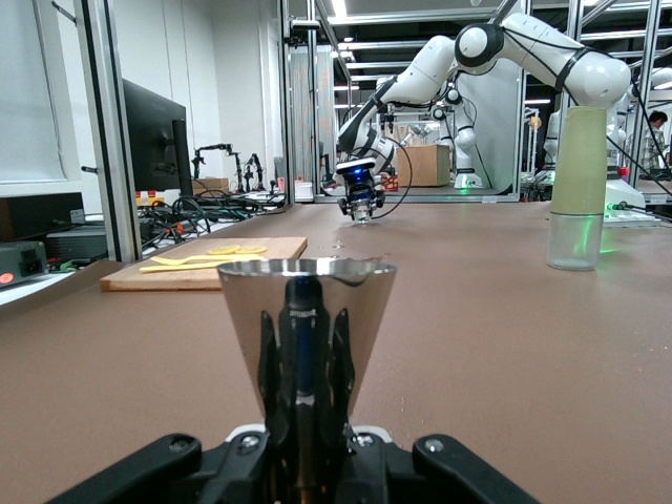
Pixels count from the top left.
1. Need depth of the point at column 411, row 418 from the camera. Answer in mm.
approximately 254 mm
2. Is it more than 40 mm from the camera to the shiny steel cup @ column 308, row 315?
yes
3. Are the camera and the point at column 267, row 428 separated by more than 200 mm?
no
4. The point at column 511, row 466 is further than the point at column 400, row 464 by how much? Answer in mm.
approximately 101 mm
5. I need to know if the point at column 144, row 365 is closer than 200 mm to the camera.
no
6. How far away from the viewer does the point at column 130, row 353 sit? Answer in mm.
approximately 357 mm
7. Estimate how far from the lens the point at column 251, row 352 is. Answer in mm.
approximately 105 mm
